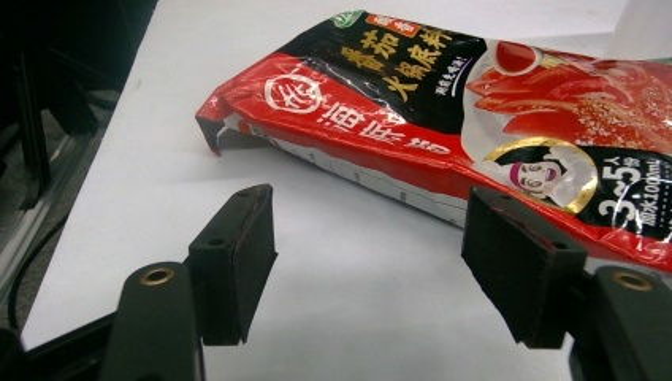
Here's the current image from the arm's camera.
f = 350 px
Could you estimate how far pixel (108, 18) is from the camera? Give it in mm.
1132 millimeters.
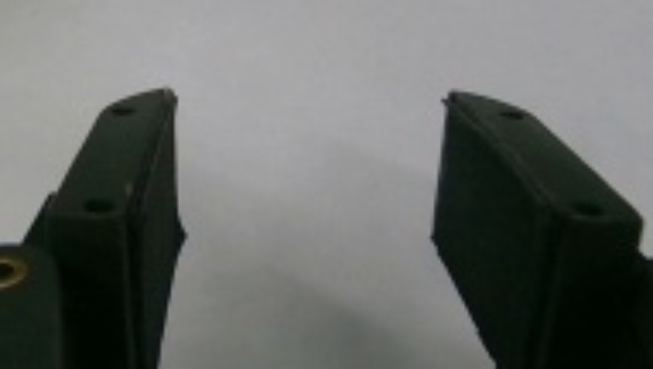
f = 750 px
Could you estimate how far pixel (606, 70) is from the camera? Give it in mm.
166 millimeters.
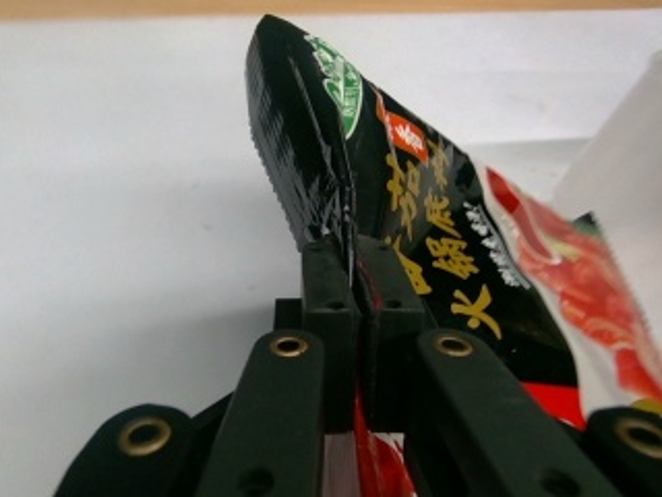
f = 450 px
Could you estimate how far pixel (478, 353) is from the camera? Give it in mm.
70 millimeters.
